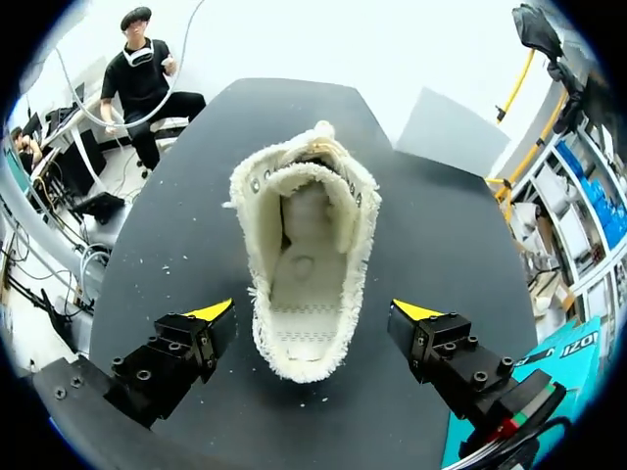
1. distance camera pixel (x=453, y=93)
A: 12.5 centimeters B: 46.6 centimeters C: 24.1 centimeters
C
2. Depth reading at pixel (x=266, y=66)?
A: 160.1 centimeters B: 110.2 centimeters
B
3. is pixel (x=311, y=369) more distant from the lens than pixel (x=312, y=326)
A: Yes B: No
B
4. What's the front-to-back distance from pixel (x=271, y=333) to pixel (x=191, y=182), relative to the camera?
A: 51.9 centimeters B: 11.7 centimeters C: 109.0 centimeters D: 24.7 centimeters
B
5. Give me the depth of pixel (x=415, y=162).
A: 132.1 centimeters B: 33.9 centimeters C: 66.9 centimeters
B
